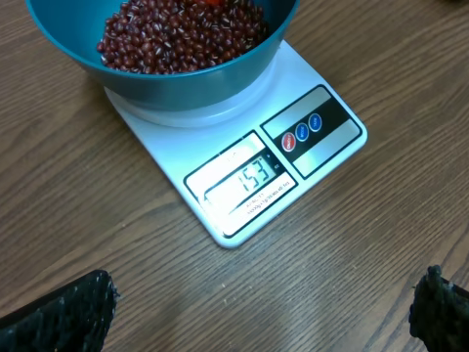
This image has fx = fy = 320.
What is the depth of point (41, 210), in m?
0.24
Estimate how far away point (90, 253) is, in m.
0.23
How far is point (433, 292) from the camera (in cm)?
8.7
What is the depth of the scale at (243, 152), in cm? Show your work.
True span ≈ 15.0 cm
Opposite edges: (165, 173), (308, 64)
Span in the image = sqrt((308 - 165)^2 + (173 - 64)^2) = 180 px
Distance from the camera = focal length * true span / span in the image = 320 * 15.0 / 180 = 26.7 cm
